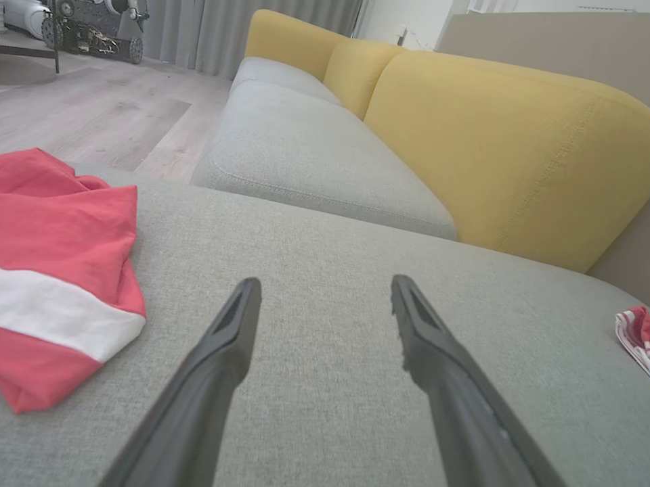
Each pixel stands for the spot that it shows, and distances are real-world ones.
the point at (595,390) → the point at (588,338) length: 95mm
the back cushion at (500,148) → the point at (23,236) length: 794mm
the point at (11,285) → the point at (212,423) length: 181mm
the point at (201,119) → the point at (265,77) length: 553mm
more distant: the point at (23,236) or the back cushion at (500,148): the back cushion at (500,148)
